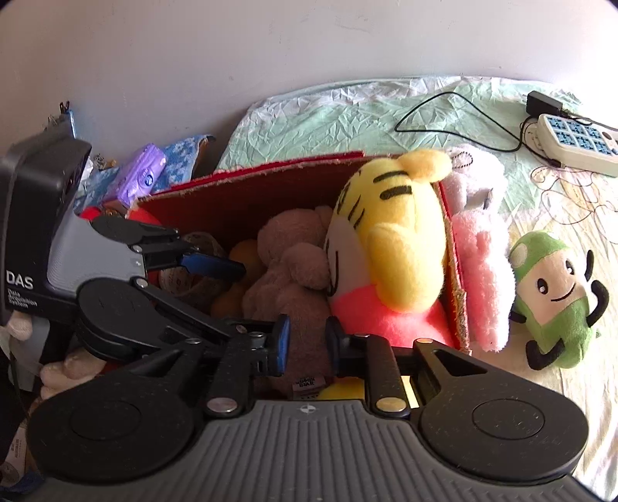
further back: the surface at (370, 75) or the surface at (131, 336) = The surface at (370, 75)
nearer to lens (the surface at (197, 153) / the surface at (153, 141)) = The surface at (197, 153)
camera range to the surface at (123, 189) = 48.3 centimetres
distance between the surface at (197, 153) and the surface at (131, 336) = 55.4 centimetres
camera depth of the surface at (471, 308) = 18.3 centimetres
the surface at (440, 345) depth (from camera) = 8.3 centimetres
